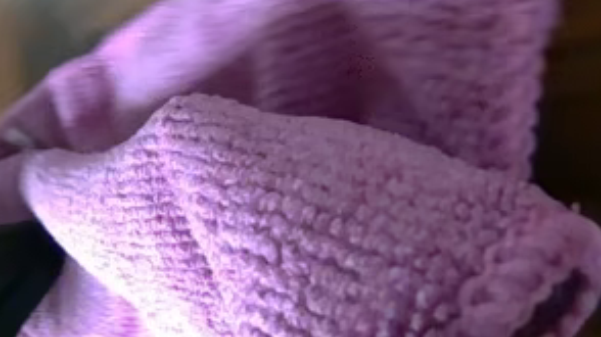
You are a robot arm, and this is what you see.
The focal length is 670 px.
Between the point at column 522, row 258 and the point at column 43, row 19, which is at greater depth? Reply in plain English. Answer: the point at column 43, row 19
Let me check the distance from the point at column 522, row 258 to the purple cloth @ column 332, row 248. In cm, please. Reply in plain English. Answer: Looks like 2.1 centimetres.
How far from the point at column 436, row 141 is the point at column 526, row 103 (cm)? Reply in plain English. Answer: Somewhere around 1.5 centimetres.
